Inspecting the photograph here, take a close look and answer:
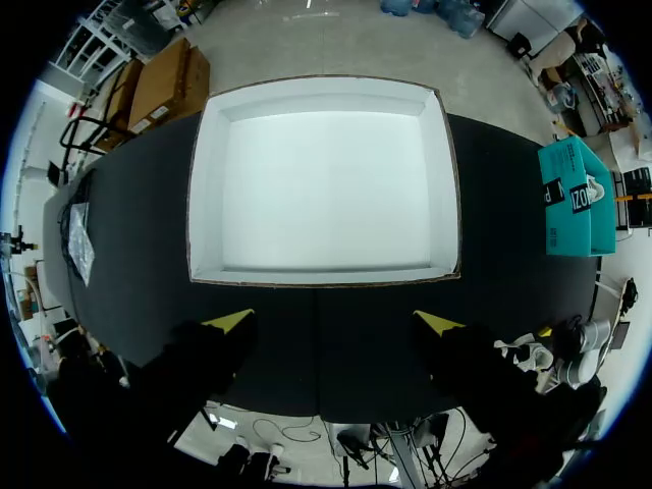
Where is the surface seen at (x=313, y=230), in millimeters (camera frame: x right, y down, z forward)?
(-28, -15, 354)

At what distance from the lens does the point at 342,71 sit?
1.098 m

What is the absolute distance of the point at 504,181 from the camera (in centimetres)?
34.5

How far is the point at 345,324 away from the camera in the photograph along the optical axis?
357 mm

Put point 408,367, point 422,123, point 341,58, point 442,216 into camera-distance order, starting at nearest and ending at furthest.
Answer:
point 442,216, point 422,123, point 408,367, point 341,58

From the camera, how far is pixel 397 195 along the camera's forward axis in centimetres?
35.0

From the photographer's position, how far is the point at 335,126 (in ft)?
1.144

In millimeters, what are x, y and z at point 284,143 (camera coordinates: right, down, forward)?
(-82, -173, 351)

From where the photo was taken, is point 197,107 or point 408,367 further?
point 197,107

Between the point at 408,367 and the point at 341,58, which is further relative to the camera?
the point at 341,58

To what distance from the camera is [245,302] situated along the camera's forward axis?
0.359 meters

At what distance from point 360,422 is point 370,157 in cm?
56.9

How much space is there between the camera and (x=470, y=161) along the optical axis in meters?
0.347

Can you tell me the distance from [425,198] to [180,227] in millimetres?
474

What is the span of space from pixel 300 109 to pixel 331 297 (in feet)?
1.125

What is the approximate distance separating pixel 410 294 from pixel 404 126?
12.20 inches

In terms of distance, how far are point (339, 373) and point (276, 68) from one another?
1.673 metres

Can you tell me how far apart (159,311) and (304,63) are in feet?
5.184

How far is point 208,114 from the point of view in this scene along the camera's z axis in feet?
0.874

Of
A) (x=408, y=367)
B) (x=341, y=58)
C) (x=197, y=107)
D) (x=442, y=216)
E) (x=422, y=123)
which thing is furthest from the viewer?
(x=341, y=58)

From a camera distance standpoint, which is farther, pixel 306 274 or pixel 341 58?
pixel 341 58

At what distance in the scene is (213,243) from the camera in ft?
1.068

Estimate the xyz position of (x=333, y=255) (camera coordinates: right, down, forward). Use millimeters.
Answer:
(5, 25, 354)
